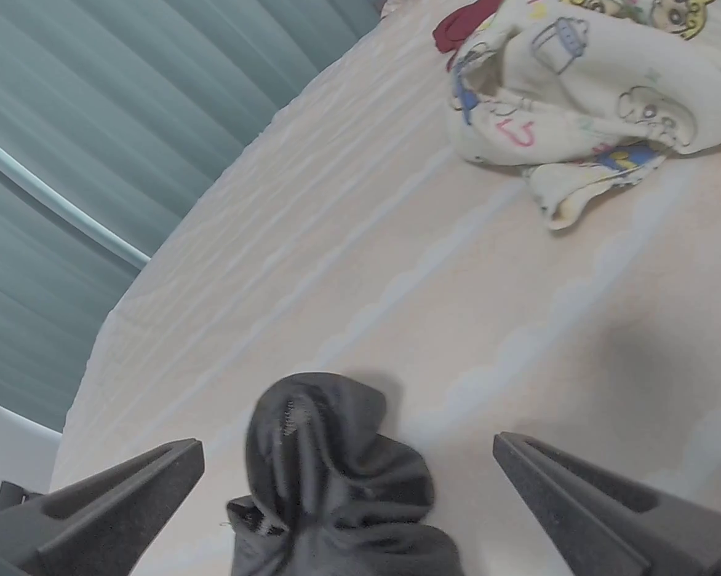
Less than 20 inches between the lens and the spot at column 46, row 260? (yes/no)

no

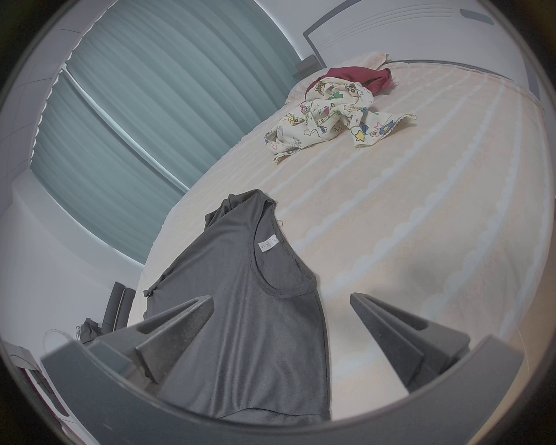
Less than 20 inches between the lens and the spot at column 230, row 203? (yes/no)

yes

